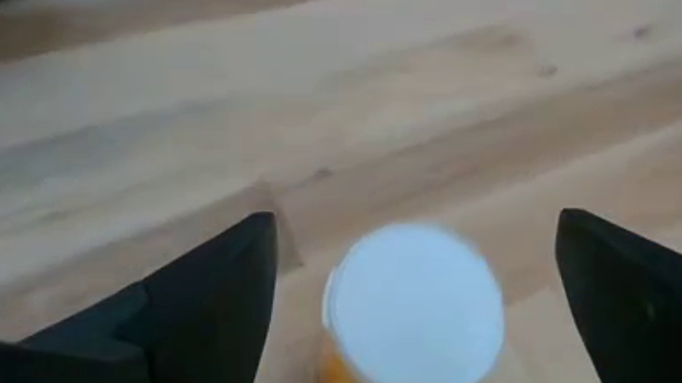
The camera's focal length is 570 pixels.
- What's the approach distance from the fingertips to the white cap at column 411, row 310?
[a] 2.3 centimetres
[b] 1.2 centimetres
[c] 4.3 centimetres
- a
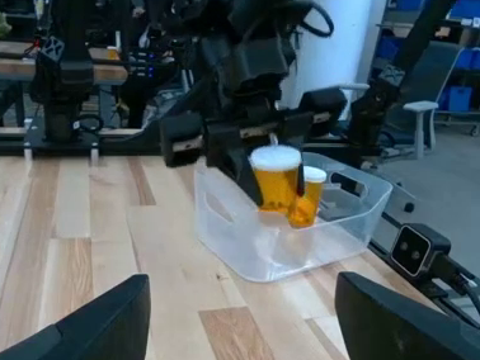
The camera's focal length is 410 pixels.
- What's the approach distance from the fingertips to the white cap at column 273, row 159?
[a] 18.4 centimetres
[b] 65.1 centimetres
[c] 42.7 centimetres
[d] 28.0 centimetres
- d
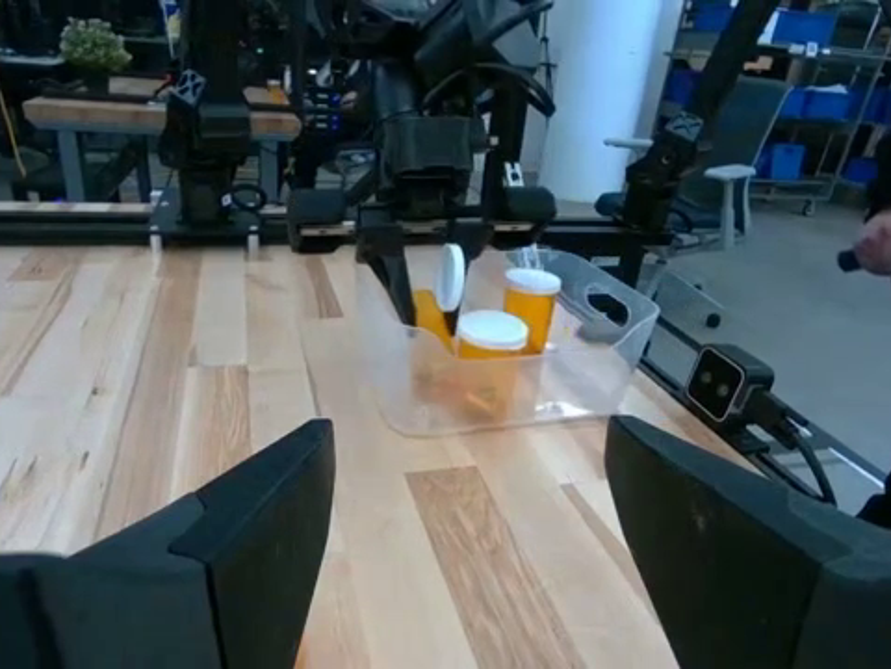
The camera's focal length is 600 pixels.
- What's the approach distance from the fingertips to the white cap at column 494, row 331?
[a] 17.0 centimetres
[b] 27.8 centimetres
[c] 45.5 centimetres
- b
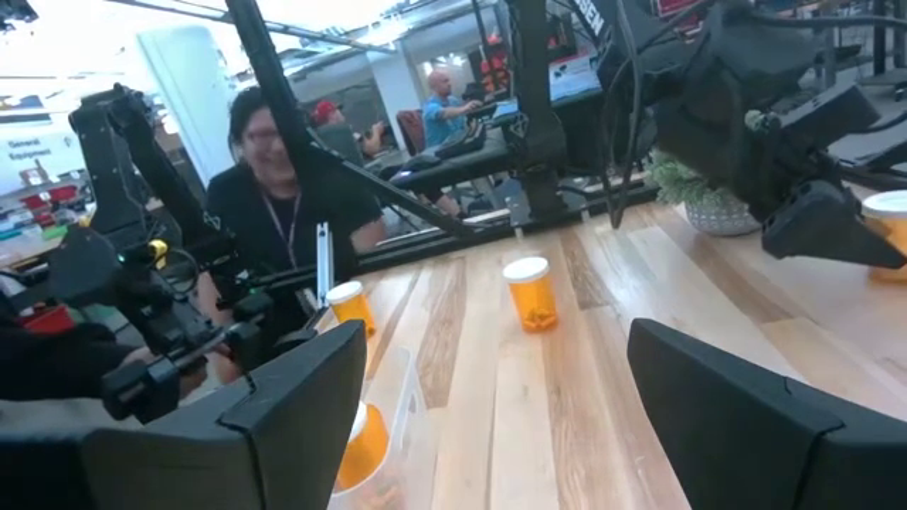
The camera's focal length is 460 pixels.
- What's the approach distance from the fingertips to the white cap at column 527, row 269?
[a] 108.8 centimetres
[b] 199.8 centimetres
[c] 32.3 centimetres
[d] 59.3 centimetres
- c
